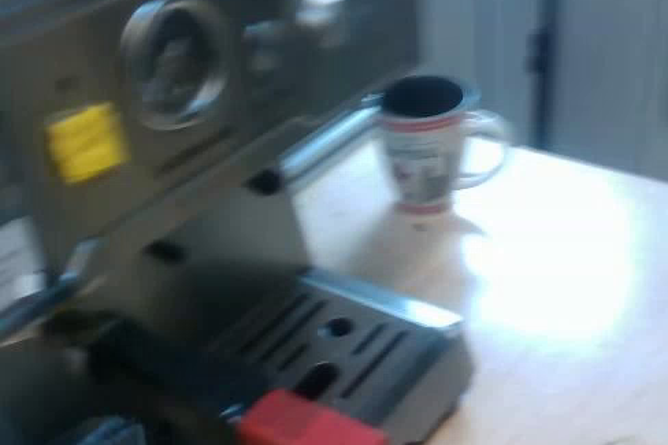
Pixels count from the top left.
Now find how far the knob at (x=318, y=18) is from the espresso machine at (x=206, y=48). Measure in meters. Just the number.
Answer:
0.055
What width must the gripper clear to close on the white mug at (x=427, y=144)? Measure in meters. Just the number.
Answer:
0.103
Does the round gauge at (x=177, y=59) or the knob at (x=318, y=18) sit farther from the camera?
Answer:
knob
